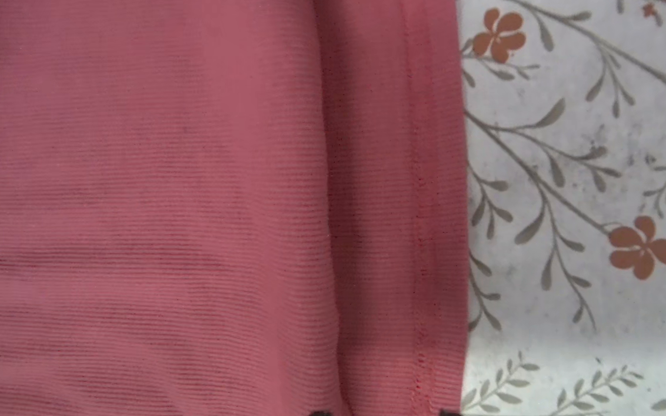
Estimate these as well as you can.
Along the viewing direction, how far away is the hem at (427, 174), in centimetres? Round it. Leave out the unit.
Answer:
12
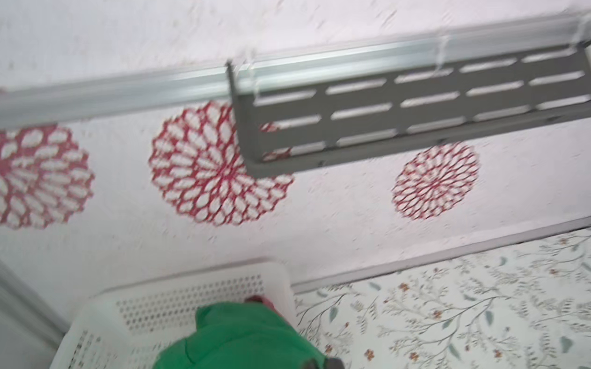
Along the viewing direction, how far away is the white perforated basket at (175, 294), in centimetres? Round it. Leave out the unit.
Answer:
56
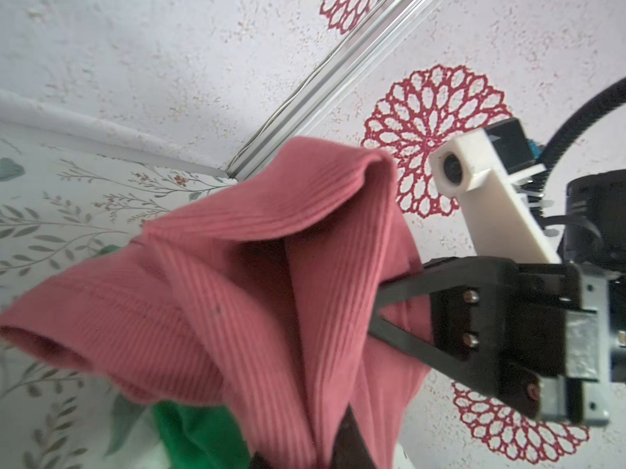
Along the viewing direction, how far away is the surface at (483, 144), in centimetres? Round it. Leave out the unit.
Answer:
15
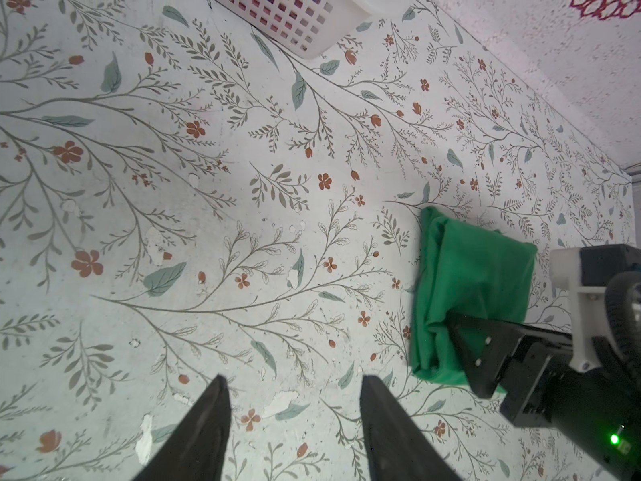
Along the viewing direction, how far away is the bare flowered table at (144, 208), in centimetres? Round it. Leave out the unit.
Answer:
20
